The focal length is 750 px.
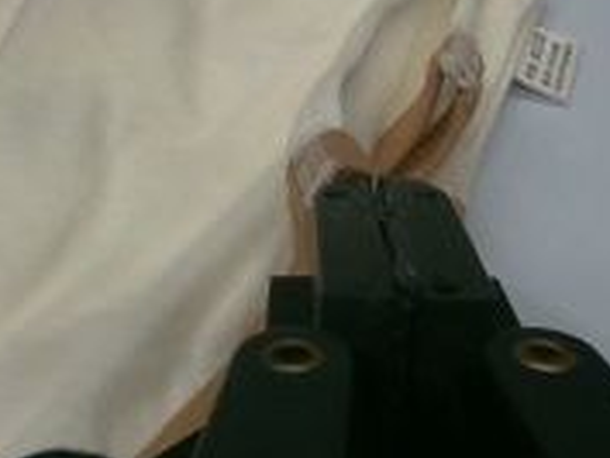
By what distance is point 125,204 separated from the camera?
0.459ft

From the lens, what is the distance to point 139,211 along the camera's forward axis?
0.458 ft

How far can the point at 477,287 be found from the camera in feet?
0.257

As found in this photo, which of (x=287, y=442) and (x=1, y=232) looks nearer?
(x=287, y=442)

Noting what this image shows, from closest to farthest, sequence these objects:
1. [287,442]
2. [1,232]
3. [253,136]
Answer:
[287,442] < [1,232] < [253,136]

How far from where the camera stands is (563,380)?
68 mm

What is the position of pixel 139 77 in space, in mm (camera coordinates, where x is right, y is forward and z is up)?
(-35, 159, 33)

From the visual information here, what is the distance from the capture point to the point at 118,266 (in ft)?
0.424

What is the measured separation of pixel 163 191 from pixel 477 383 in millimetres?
86

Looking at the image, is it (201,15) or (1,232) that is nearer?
(1,232)

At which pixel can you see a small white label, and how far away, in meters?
(549,67), 0.169 meters

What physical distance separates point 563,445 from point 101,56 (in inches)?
5.20

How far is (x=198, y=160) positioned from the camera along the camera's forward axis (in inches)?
5.87

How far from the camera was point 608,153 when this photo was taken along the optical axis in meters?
0.157

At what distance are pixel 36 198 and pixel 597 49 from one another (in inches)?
5.07

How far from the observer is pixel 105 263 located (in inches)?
5.11

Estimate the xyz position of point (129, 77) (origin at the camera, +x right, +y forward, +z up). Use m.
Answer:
(-0.038, 0.159, 0.033)

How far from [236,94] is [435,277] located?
0.089 m
